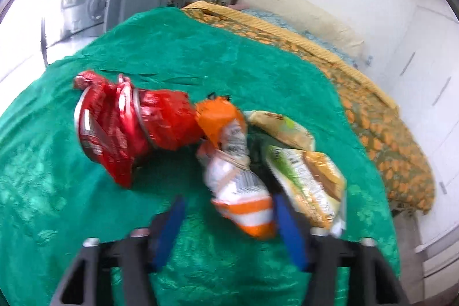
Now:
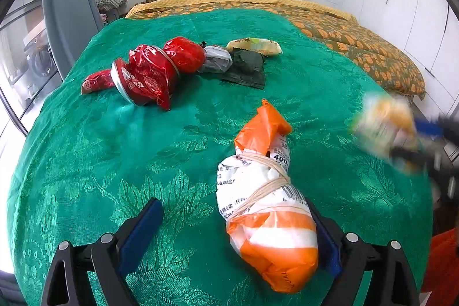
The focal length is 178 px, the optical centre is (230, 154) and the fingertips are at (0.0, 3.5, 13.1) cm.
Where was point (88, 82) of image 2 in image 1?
[81, 79]
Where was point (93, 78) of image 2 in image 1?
[86, 78]
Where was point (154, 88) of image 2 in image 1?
[111, 155]
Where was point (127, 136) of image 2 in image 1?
[73, 196]
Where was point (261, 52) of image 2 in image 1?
[289, 142]
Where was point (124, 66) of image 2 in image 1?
[92, 105]
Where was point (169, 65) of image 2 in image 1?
[138, 131]
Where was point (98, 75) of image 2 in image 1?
[90, 79]
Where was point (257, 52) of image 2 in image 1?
[284, 142]
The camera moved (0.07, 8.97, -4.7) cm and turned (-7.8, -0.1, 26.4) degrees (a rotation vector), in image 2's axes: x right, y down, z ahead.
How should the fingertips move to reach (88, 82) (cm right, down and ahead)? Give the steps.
In image 1: (81, 79)
Lens distortion: too large to triangulate
Depth ≈ 19.0 cm
Right of the camera ≈ -21.9 cm
Down from the camera ≈ -11.2 cm
From the fingertips = (right, down, depth) - fingertips = (-21.9, -11.2, 19.0) - (0.0, 3.5, 13.1) = (-21.9, -14.7, 5.9) cm
If I closed now, would that point be between the fingertips? no
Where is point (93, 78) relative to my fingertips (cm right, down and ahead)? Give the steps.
In image 1: (86, 78)
Lens distortion: too large to triangulate
Depth ≈ 18.9 cm
Right of the camera ≈ -20.6 cm
Down from the camera ≈ -11.5 cm
From the fingertips = (right, down, depth) - fingertips = (-20.6, -11.5, 18.9) - (0.0, 3.5, 13.1) = (-20.6, -15.0, 5.8) cm
If I closed now, would that point be between the fingertips? no
